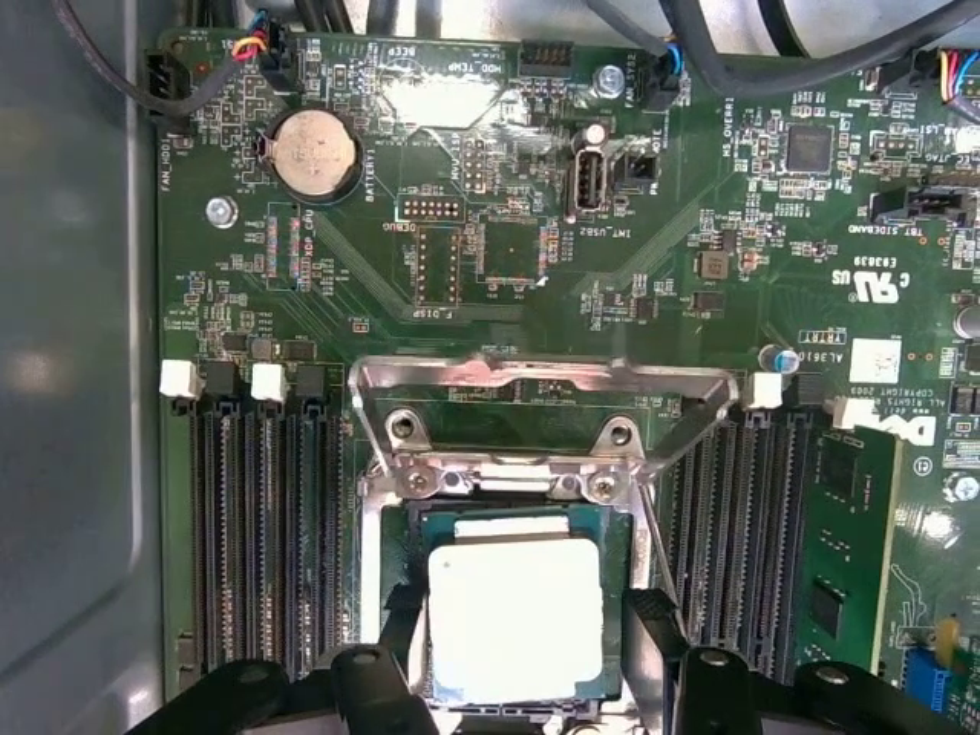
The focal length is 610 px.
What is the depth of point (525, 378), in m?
0.157
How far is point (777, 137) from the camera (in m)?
0.153
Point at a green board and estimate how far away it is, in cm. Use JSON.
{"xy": [509, 279], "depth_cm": 15.5}
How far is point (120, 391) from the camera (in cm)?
14.4
